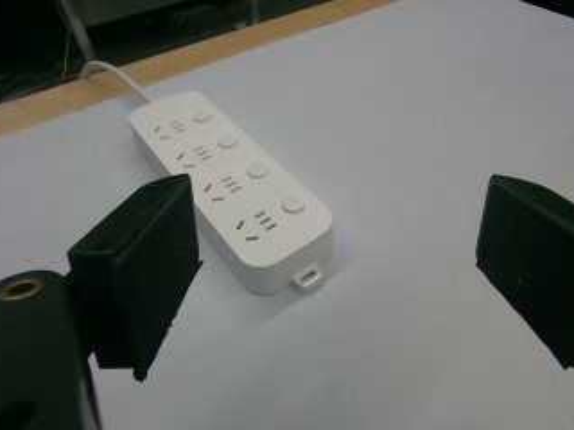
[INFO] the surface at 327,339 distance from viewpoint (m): 0.226
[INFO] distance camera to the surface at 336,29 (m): 0.515
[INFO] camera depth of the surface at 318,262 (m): 0.257
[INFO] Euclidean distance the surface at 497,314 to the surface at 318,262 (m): 0.115
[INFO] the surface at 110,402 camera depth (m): 0.208
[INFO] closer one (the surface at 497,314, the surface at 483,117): surface at 497,314
